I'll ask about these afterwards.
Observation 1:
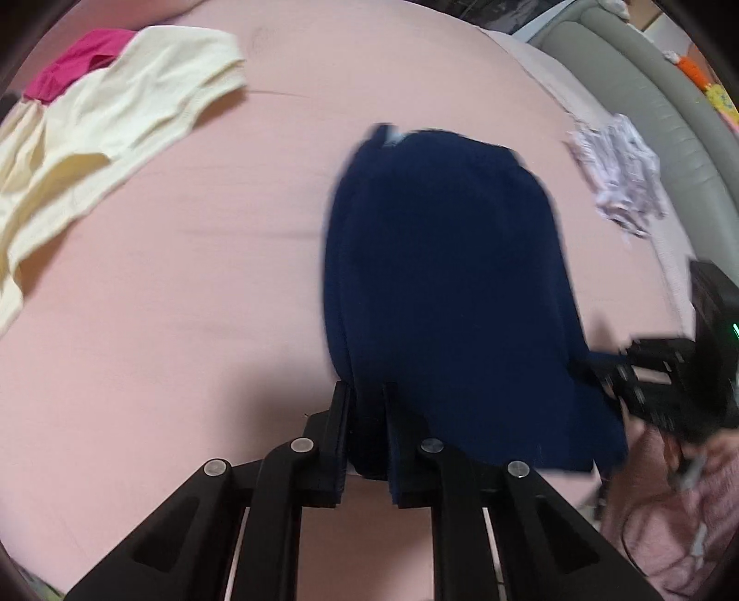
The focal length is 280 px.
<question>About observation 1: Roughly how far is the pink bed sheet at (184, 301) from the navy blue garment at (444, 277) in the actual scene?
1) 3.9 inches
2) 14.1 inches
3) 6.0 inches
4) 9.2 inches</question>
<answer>3) 6.0 inches</answer>
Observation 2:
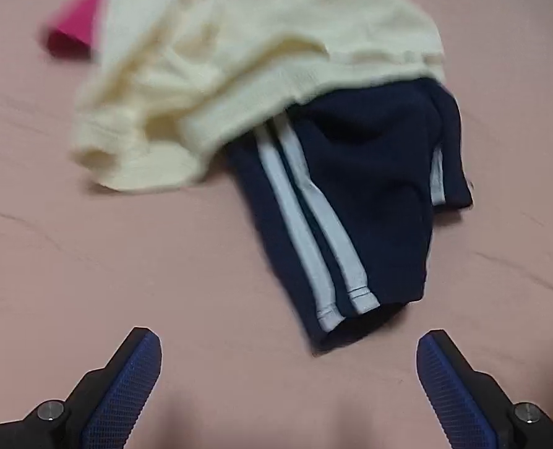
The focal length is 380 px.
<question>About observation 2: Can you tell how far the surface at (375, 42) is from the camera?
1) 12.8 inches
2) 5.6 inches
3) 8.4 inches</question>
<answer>1) 12.8 inches</answer>
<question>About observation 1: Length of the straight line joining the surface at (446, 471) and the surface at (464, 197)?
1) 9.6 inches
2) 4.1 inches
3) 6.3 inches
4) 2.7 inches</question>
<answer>3) 6.3 inches</answer>
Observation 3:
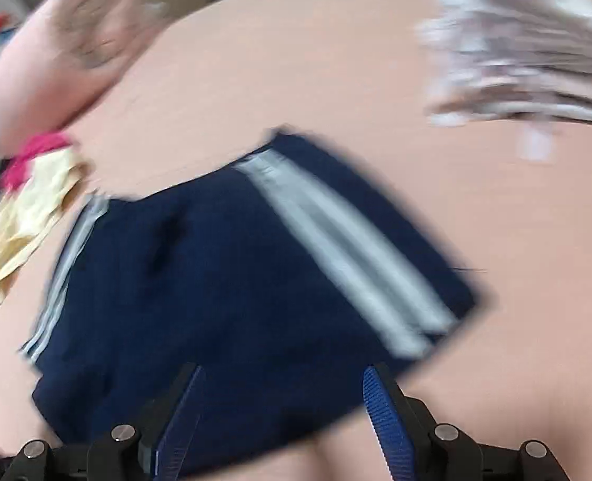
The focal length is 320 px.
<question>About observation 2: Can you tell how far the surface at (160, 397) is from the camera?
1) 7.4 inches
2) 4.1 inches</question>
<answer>1) 7.4 inches</answer>
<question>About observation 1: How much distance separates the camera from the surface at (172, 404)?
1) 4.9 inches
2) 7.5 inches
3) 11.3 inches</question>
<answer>1) 4.9 inches</answer>
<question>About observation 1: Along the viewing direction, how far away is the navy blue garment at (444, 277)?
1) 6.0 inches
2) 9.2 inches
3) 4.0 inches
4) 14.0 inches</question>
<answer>1) 6.0 inches</answer>
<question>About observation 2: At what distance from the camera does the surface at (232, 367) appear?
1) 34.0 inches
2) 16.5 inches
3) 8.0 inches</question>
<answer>3) 8.0 inches</answer>
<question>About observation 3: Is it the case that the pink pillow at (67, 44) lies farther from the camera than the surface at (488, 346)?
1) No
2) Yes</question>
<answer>2) Yes</answer>
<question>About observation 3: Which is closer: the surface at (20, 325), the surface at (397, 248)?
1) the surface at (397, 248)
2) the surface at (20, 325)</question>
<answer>1) the surface at (397, 248)</answer>
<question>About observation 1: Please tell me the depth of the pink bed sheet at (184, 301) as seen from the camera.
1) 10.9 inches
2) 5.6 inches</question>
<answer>2) 5.6 inches</answer>
